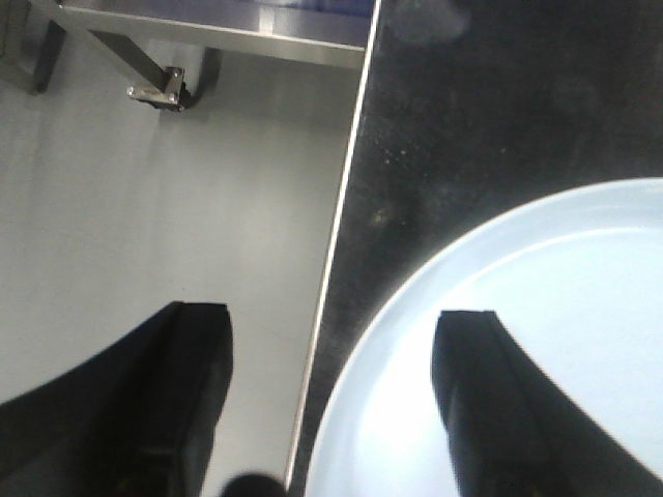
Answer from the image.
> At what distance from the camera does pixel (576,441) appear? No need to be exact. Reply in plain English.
The range from the camera to pixel (576,441) is 75 millimetres.
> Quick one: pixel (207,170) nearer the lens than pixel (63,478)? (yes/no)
No.
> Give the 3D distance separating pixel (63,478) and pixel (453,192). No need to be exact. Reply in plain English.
distance from pixel (63,478) to pixel (453,192) is roughly 130 millimetres
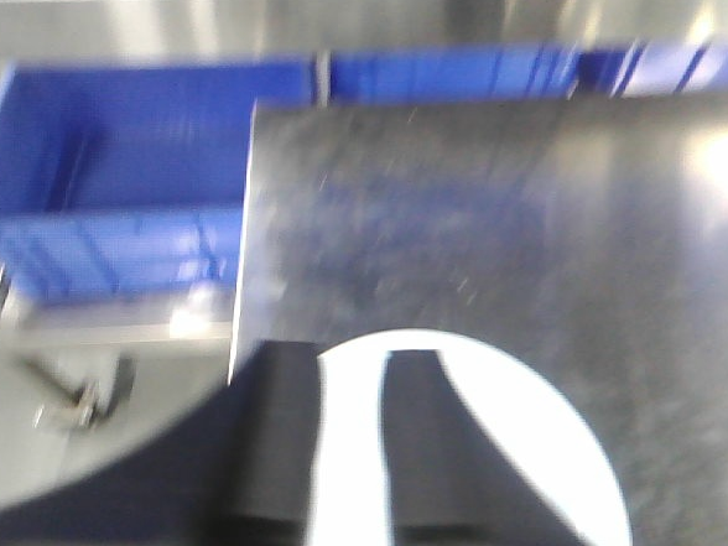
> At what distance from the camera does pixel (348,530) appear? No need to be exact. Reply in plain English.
The range from the camera to pixel (348,530) is 269 millimetres.
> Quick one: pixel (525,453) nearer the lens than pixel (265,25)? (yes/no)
Yes.
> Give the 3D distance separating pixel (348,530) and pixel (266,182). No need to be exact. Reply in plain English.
distance from pixel (348,530) to pixel (266,182) is roughly 245 millimetres
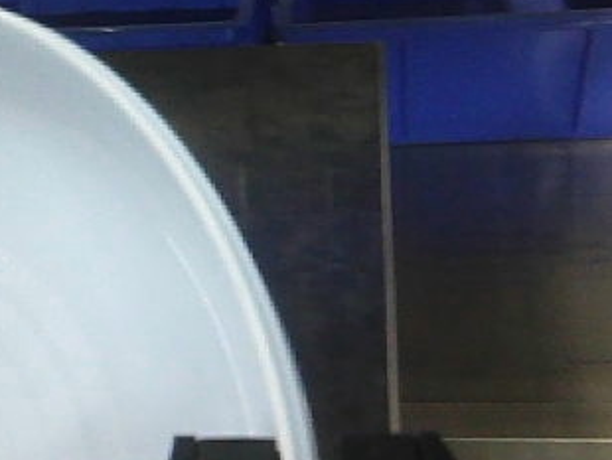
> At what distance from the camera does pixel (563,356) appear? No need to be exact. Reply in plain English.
The range from the camera to pixel (563,356) is 923 millimetres.
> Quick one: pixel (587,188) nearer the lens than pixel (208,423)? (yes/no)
No.
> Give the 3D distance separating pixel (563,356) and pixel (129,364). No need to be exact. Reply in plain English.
distance from pixel (563,356) to pixel (129,364) is roughly 821 millimetres
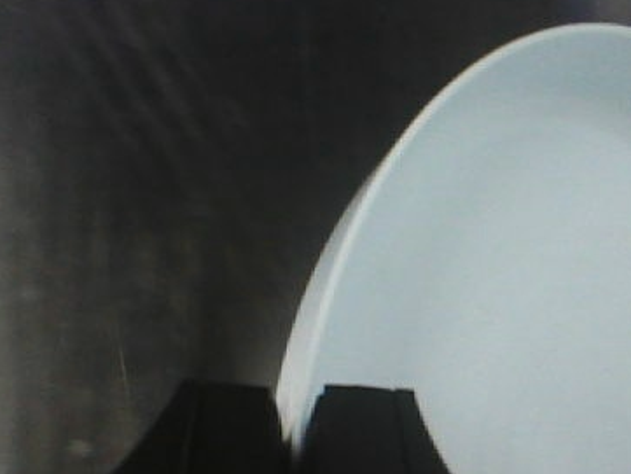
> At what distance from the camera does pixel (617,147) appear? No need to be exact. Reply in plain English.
The range from the camera to pixel (617,147) is 185 millimetres.
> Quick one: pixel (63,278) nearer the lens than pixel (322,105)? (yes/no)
Yes.
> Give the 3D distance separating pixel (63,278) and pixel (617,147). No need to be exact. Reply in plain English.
distance from pixel (63,278) to pixel (617,147) is roughly 146 millimetres
